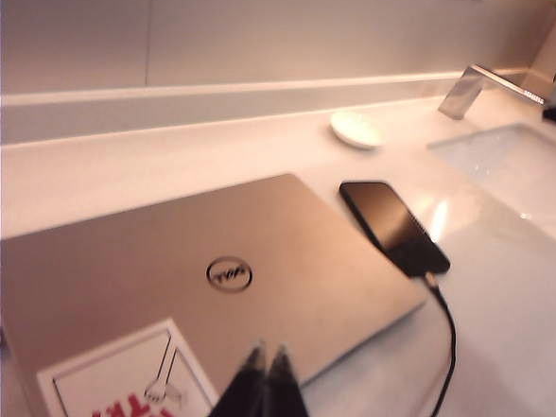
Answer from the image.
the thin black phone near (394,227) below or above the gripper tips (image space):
above
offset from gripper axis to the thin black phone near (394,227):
right 10.8 cm / down 21.2 cm
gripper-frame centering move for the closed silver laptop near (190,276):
left 9.5 cm / down 16.1 cm
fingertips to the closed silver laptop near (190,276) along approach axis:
21.9 cm
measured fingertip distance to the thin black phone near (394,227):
44.1 cm
